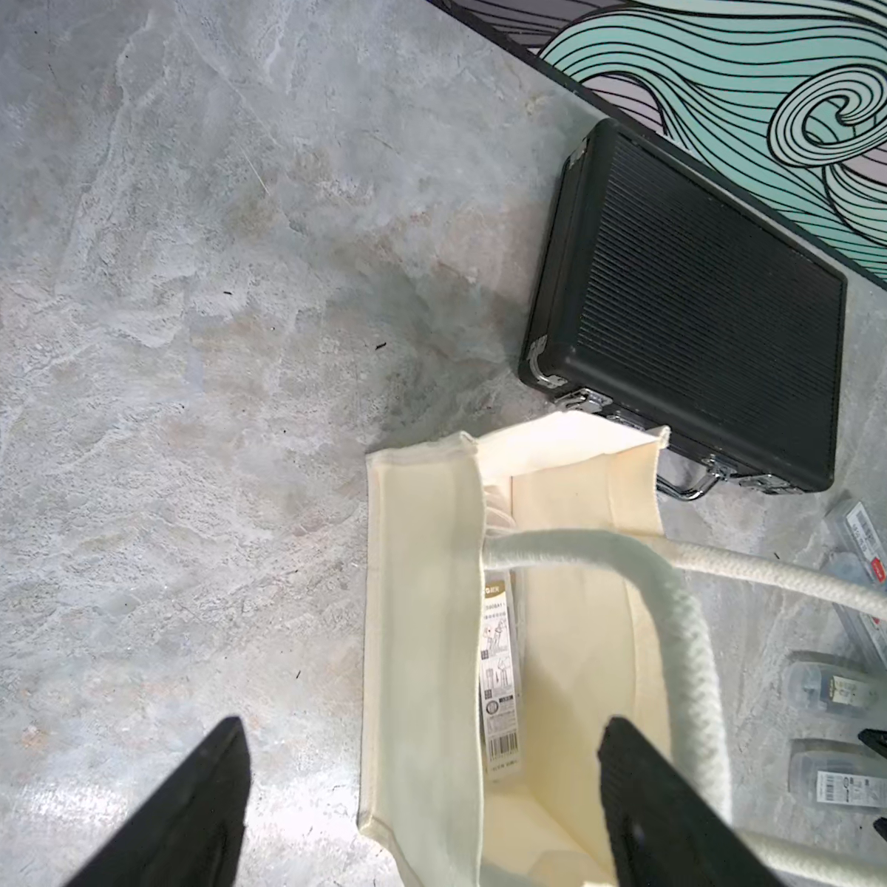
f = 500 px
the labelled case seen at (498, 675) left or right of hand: right
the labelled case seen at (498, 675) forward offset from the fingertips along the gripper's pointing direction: 17.0 centimetres
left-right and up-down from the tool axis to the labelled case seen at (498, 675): right 5.0 centimetres, then down 18.5 centimetres
